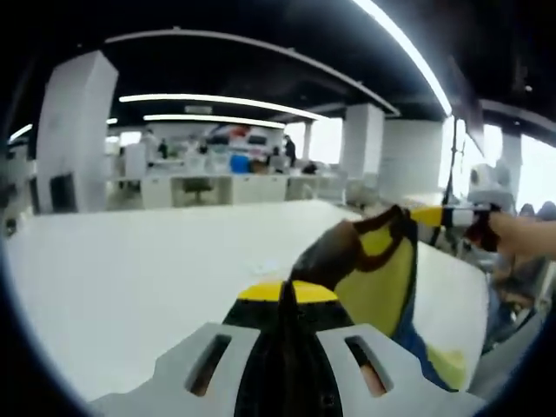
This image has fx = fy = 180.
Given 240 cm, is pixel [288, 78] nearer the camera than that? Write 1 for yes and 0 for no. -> 0
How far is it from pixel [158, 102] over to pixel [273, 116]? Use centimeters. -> About 412.0 cm.
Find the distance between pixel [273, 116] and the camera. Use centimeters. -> About 623.3 cm.
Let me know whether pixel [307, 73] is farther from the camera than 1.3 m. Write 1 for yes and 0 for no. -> 1
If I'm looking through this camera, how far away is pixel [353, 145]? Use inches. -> About 165.3 in.
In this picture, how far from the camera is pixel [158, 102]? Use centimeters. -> About 417.0 cm.
